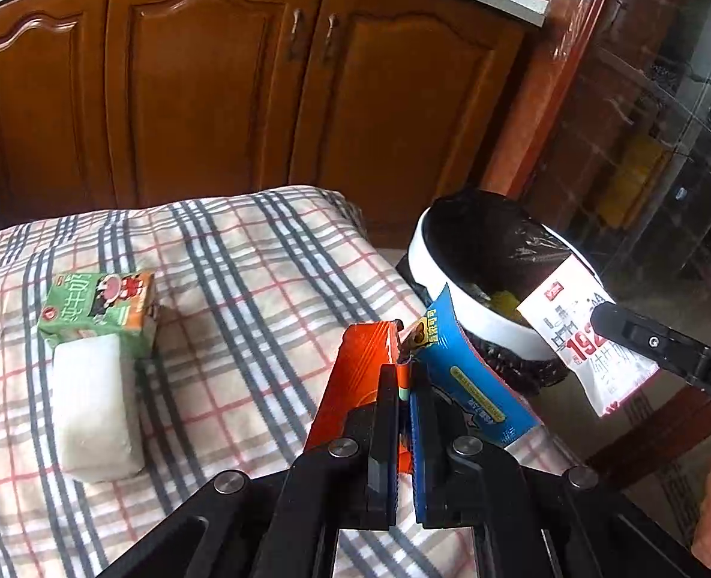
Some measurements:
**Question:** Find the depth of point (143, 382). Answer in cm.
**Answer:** Close to 20.4 centimeters.

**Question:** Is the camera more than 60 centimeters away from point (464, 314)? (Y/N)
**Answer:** N

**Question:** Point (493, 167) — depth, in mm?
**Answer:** Point (493, 167) sits about 881 millimeters away.

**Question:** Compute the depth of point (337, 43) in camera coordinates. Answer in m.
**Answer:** 0.627 meters, roughly.

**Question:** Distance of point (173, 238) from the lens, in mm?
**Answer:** Somewhere near 289 millimeters.

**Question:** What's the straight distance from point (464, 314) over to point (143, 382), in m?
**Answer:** approx 0.230 meters

